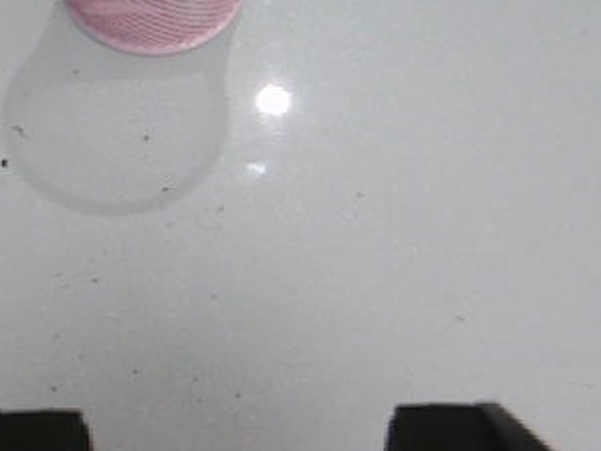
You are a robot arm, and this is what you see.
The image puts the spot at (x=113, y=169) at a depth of 38 cm.
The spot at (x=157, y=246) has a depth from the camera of 37 cm.
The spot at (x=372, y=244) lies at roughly 38 cm from the camera.
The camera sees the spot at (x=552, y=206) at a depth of 40 cm.
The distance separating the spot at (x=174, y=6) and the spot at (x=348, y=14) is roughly 8 cm.
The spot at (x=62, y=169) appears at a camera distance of 38 cm.
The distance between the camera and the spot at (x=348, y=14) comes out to 43 cm.
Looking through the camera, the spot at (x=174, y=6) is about 39 cm away.
